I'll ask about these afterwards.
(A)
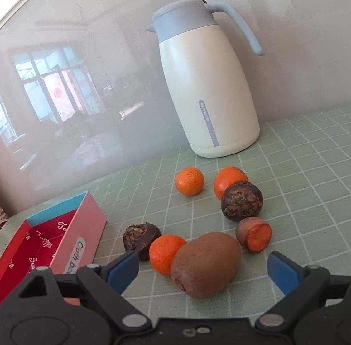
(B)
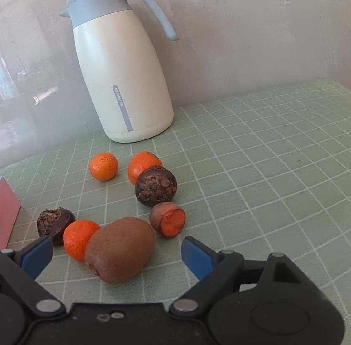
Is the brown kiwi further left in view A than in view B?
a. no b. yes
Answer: a
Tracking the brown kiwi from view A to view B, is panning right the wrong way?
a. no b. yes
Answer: b
